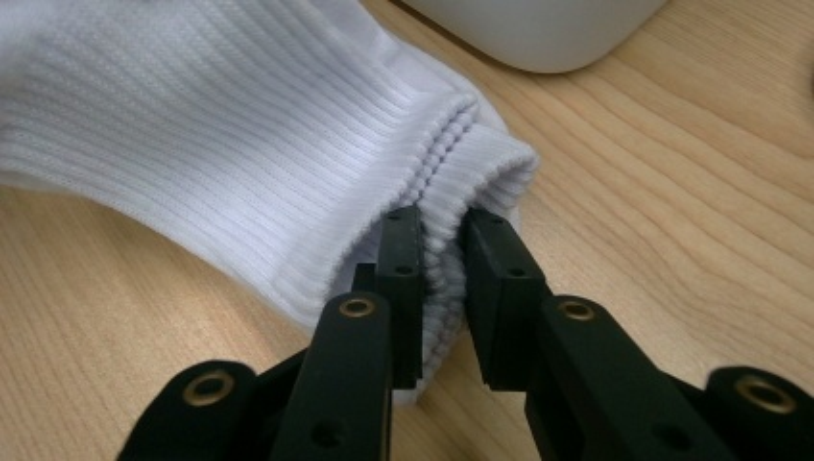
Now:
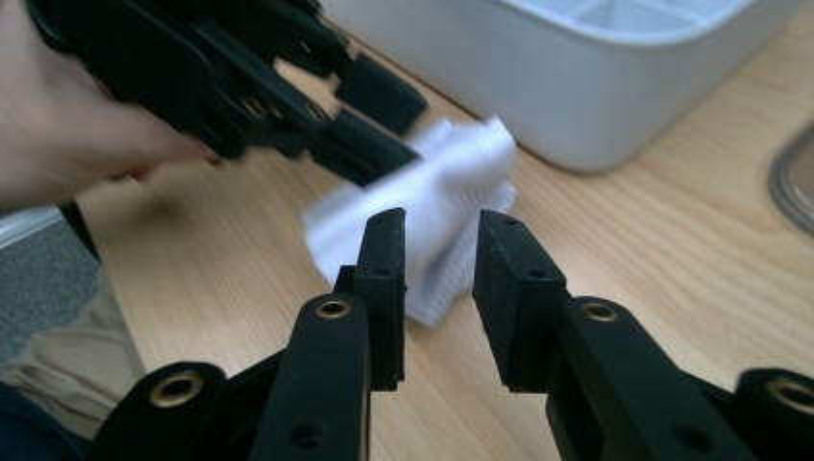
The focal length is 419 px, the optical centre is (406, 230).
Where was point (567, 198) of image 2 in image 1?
[519, 116]
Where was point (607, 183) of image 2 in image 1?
[577, 89]
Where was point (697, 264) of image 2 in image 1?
[710, 212]
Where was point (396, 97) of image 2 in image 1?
moved
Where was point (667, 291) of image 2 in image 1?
[665, 257]
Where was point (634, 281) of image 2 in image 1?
[617, 244]
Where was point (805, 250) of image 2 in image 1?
out of view
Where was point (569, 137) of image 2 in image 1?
[522, 13]
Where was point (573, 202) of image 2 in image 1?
[527, 122]
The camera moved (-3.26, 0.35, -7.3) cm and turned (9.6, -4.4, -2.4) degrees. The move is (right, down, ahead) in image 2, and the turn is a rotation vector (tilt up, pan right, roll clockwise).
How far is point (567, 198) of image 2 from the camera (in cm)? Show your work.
Match in image 1: (519, 116)
Lens distortion: small
Without the rotation = (519, 116) rotated by (-9.6, 4.4, 2.4) degrees = (554, 192)
Disparity in x = 554 - 567 = -13 px
Pixels from centre = 554 - 406 = 148 px
Depth = (focal length * move right - pixels from centre * move ahead) / disparity = (419 * (-3.26) - 148 * (-7.3)) / (-13) = (-1365.94 - (-1080.4)) / (-13) = -285.54 / (-13) = 22.0 cm
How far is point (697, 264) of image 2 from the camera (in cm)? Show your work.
Match in image 1: (710, 212)
Lens distortion: small
Without the rotation = (710, 212) rotated by (-9.6, 4.4, 2.4) degrees = (765, 298)
Disparity in x = 765 - 697 = 68 px
Pixels from centre = 765 - 406 = 359 px
Depth = (focal length * move right - pixels from centre * move ahead) / disparity = (419 * (-3.26) - 359 * (-7.3)) / 68 = (-1365.94 - (-2620.7)) / 68 = 1254.76 / 68 = 18.5 cm
